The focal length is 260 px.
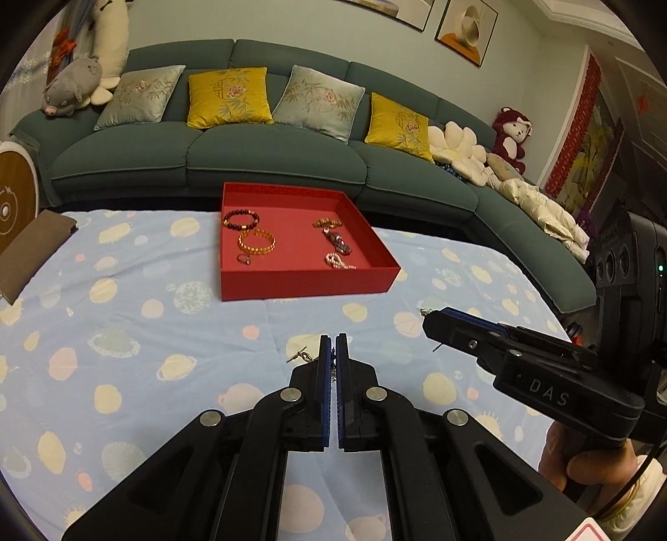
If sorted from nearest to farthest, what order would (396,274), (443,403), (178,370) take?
(178,370) → (443,403) → (396,274)

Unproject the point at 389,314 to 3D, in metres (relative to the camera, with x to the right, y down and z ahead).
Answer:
(0.078, 0.060, 0.350)

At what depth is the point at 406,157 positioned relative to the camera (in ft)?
3.899

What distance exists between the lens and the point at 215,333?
0.830 ft

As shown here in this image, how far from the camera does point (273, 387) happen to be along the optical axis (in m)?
0.228

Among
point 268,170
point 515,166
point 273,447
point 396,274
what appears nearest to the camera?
point 273,447

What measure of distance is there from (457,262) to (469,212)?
2.830 ft

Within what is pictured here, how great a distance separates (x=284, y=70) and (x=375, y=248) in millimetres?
1354

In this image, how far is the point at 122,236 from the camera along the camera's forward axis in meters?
0.310

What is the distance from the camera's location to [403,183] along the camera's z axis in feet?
3.426

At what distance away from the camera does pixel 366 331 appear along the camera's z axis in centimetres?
31.5

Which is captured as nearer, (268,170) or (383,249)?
(383,249)

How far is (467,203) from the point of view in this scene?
118.8cm

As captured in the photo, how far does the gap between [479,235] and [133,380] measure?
4.725 ft

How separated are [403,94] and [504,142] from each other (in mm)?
1058

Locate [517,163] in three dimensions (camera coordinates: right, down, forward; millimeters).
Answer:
(1606, -956, 1703)

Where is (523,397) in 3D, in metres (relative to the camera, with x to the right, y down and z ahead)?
(0.081, 0.053, 0.078)

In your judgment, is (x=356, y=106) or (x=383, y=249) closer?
(x=383, y=249)

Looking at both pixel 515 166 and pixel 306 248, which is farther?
pixel 515 166

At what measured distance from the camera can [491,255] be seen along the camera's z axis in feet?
2.099

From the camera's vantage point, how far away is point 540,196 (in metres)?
1.180

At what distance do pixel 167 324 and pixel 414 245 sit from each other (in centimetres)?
46.5

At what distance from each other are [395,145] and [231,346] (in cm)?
133.1
